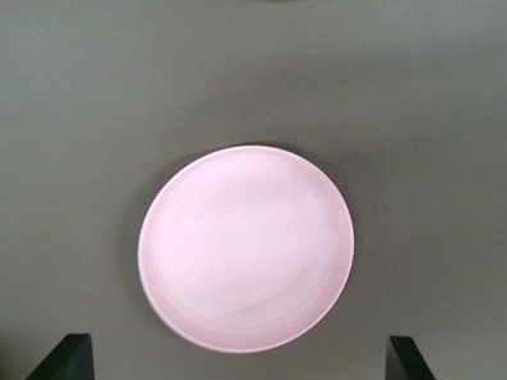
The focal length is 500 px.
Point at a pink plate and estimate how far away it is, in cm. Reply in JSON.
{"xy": [247, 244], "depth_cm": 47.8}
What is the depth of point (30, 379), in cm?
12.1
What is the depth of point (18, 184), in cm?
43.4
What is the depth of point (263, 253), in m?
0.48
